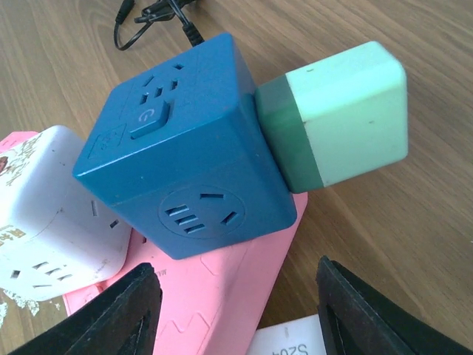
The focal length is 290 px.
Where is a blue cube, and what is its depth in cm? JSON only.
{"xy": [176, 157], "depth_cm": 8.4}
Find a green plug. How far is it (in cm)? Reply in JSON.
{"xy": [332, 116], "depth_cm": 8.8}
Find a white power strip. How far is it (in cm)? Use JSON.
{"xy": [298, 336], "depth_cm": 11.6}
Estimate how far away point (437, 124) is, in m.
0.15
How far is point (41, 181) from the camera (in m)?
0.11
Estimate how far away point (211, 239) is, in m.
0.11
